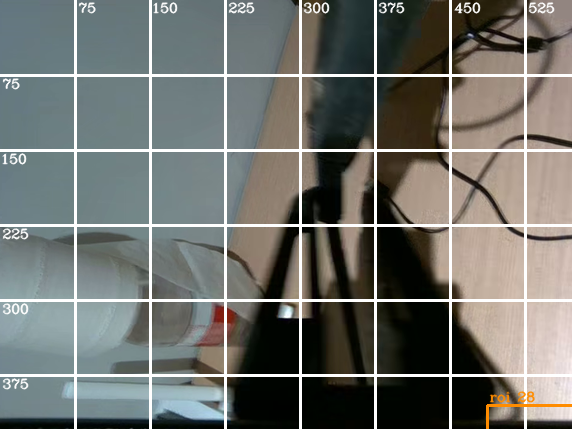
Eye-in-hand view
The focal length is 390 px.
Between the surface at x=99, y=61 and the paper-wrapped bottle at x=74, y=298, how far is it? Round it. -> The estimated distance from the surface at x=99, y=61 to the paper-wrapped bottle at x=74, y=298 is 9 inches.
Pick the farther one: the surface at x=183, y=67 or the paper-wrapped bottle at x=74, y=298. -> Between the surface at x=183, y=67 and the paper-wrapped bottle at x=74, y=298, the one lying at greater depth is the surface at x=183, y=67.
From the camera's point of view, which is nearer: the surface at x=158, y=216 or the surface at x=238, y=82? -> Depth-wise, of the surface at x=158, y=216 and the surface at x=238, y=82, the nearer is the surface at x=158, y=216.
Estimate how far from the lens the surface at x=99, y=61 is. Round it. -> From where the picture was taken, the surface at x=99, y=61 is about 14 inches away.
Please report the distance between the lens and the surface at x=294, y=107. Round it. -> From where the picture was taken, the surface at x=294, y=107 is about 21 inches away.
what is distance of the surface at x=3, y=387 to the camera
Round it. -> The z-distance from the camera to the surface at x=3, y=387 is 13 inches.
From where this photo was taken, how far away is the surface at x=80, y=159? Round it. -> The distance from the camera to the surface at x=80, y=159 comes out to 14 inches.
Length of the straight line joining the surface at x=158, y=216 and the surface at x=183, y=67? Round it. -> Measured in 3D, the distance from the surface at x=158, y=216 to the surface at x=183, y=67 is 7 inches.
